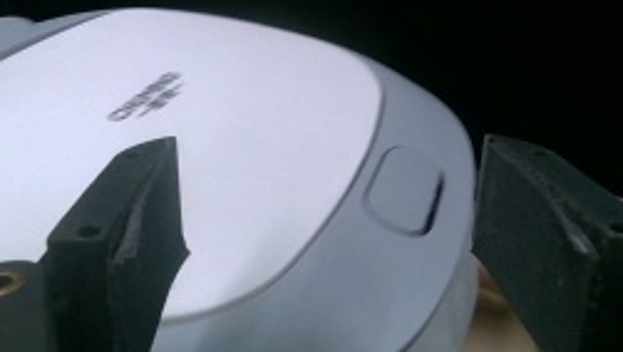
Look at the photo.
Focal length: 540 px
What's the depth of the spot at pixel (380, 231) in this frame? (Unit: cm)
The depth is 16.3 cm.

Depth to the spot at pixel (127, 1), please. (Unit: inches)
Depth: 54.4 in.

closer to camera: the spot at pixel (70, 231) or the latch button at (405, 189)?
That would be the spot at pixel (70, 231).

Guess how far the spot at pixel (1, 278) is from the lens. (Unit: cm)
Roughly 6.6 cm from the viewpoint.

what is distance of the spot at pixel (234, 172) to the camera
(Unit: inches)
It's about 6.8 in away.

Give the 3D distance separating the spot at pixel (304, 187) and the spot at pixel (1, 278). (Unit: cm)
Just about 11.1 cm.

